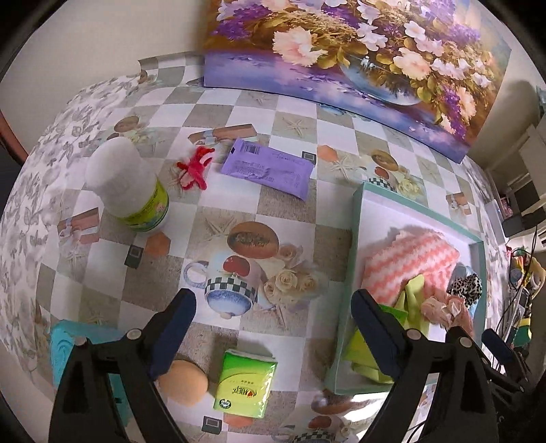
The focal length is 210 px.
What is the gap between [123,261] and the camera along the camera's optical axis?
0.625 feet

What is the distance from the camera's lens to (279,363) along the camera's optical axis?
0.18m

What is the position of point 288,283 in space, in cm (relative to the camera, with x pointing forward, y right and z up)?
(20.7, 1.7, -5.0)

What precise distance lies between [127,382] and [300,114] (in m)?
0.36

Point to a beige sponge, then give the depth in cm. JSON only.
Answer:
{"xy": [184, 383], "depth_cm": 14.7}

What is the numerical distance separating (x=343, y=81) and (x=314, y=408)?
1.531ft

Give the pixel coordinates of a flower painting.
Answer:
(358, 58)

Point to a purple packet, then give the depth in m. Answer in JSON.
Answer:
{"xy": [270, 167], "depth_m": 0.235}

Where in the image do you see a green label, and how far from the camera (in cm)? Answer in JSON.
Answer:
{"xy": [147, 212], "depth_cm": 16.8}

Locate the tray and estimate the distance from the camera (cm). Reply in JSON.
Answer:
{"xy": [355, 239], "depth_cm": 20.5}

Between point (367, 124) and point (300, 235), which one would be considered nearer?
point (300, 235)

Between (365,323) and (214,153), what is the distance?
0.25m

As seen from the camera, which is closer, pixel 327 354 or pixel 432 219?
pixel 327 354

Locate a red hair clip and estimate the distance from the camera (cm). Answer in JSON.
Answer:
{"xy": [195, 167], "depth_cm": 21.5}

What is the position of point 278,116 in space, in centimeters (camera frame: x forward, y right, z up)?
(28.7, 1.0, 18.1)

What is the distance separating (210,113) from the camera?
276 mm

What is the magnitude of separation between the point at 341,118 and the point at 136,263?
14.63 inches

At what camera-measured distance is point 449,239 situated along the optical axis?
0.26m

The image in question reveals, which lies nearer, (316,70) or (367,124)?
(316,70)

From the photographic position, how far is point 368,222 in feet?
0.79

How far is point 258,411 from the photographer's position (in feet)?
0.46

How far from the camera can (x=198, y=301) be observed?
0.628 ft

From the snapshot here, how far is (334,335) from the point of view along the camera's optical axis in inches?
7.66
